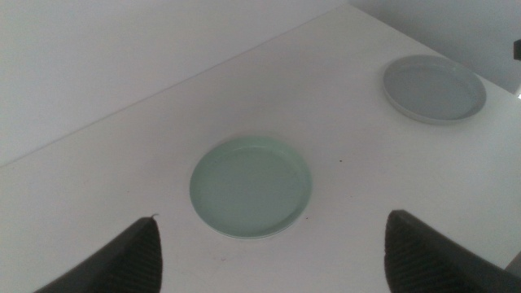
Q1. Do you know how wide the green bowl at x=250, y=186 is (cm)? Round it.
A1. 18 cm

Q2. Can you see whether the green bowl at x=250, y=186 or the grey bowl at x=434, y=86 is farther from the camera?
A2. The grey bowl

